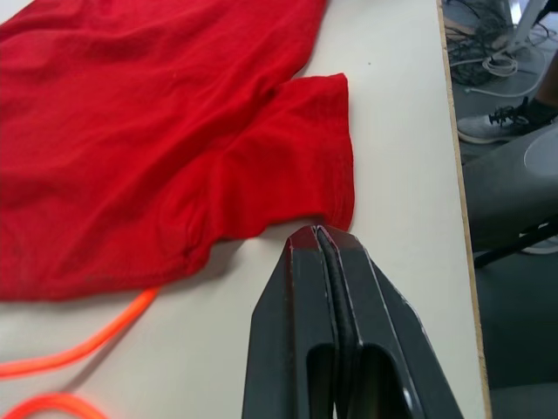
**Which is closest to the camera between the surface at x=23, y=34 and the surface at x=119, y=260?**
Comparing how far the surface at x=23, y=34 and the surface at x=119, y=260 are from the camera, the nearer is the surface at x=119, y=260.

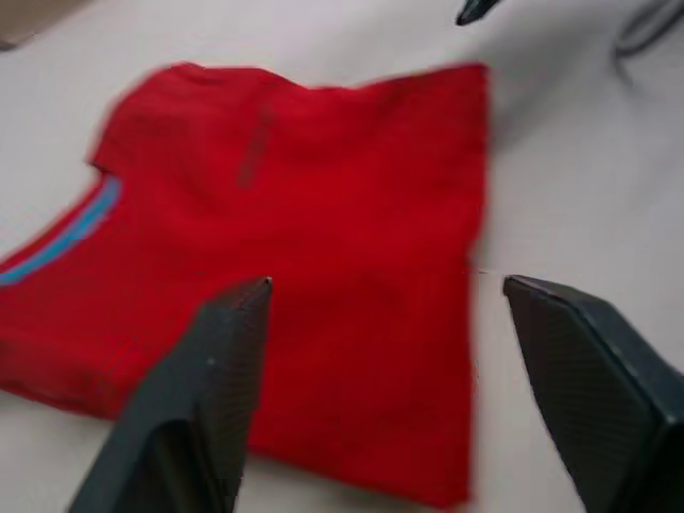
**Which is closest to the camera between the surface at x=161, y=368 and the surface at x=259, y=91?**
Comparing how far the surface at x=161, y=368 and the surface at x=259, y=91 are from the camera, the nearer is the surface at x=161, y=368.

